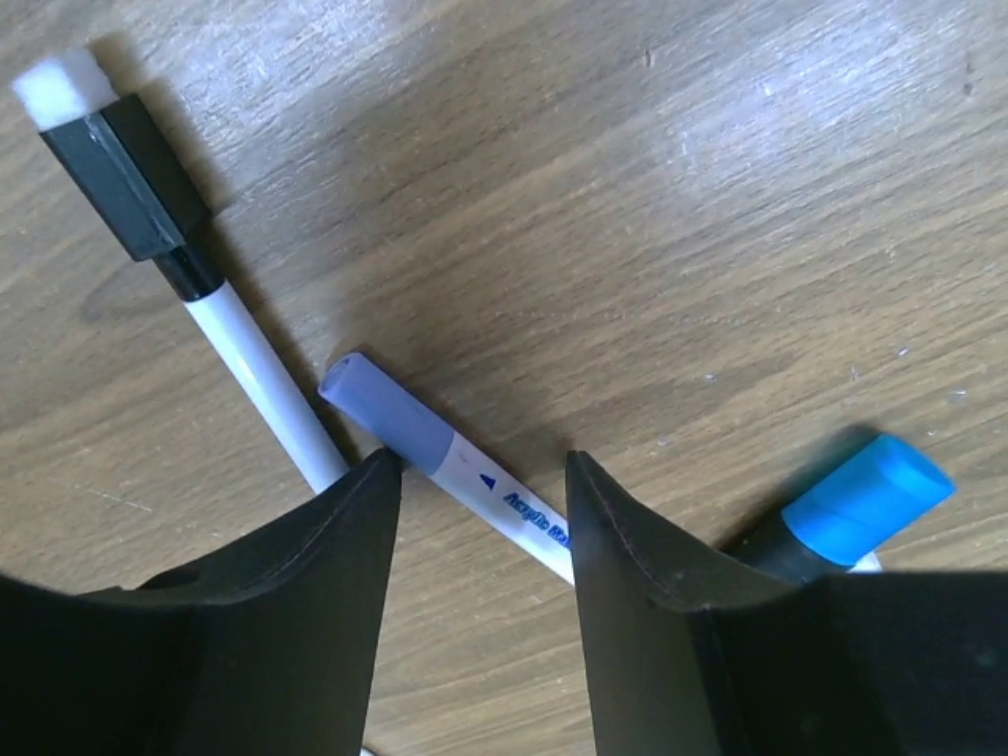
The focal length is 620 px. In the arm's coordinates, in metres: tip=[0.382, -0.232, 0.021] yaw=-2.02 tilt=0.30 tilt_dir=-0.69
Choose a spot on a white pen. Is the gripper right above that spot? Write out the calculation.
White pen: pixel (103, 134)
Going straight down, the gripper lands at: (481, 463)
Gap right in the picture ≈ -0.057 m
Gap up in the picture ≈ 0.078 m
Picture right, in the arm's axes = (cos(yaw), sin(yaw)) = (cos(-2.02), sin(-2.02)) = (-0.434, -0.901)
Picture up, in the arm's axes = (-sin(yaw), cos(yaw)) = (0.901, -0.434)
Move = gap right × picture right + gap up × picture up = -0.057 × (-0.434, -0.901) + 0.078 × (0.901, -0.434) = (0.095, 0.018) m
Target = tip + move = (0.382, -0.232) + (0.095, 0.018) = (0.477, -0.214) m
Distance to move = √(0.095² + 0.018²) = 0.097 m
Lined up (within 0.02 m)? 0.097 ≥ 0.02, so no
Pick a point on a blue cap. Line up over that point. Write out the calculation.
Blue cap: pixel (887, 484)
Going straight down, the gripper lands at: (481, 463)
Gap right in the picture ≈ 0.096 m
Gap up in the picture ≈ -0.003 m
Picture right, in the arm's axes = (cos(yaw), sin(yaw)) = (cos(-2.02), sin(-2.02)) = (-0.434, -0.901)
Picture up, in the arm's axes = (-sin(yaw), cos(yaw)) = (0.901, -0.434)
Move = gap right × picture right + gap up × picture up = 0.096 × (-0.434, -0.901) + (-0.003) × (0.901, -0.434) = (-0.044, -0.085) m
Target = tip + move = (0.382, -0.232) + (-0.044, -0.085) = (0.338, -0.317) m
Distance to move = √((-0.044)² + (-0.085)²) = 0.096 m
Lined up already (within 0.02 m)? 0.096 ≥ 0.02, so no
